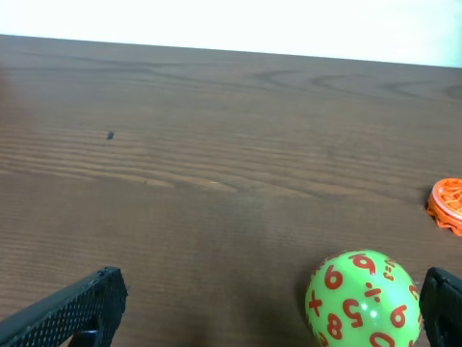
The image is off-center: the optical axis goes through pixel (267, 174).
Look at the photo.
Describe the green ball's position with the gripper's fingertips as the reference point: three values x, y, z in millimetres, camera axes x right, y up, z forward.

(49, -27, 63)

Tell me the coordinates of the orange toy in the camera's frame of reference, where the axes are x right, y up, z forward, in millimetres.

(165, -26, 266)

